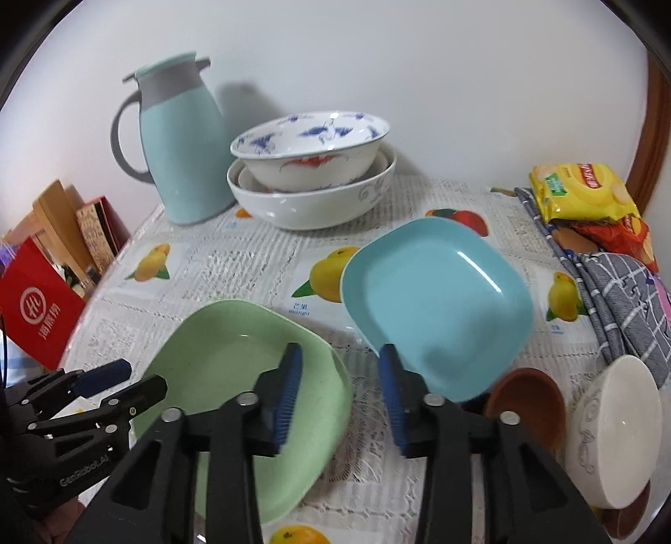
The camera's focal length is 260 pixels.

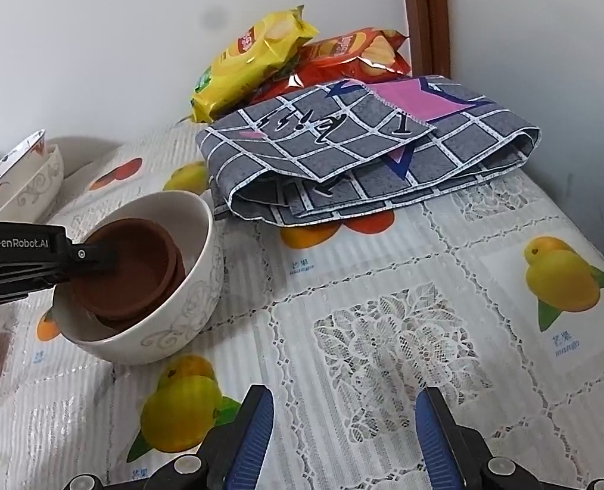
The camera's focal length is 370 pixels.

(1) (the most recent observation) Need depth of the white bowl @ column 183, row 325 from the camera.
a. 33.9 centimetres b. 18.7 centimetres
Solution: b
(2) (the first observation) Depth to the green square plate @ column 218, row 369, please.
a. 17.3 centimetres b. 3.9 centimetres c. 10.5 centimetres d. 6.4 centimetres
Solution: a
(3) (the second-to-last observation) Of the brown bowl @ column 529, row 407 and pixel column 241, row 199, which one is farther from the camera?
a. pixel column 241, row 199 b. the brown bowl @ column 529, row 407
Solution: a
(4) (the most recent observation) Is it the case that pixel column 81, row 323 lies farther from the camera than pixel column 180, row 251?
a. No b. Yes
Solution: a
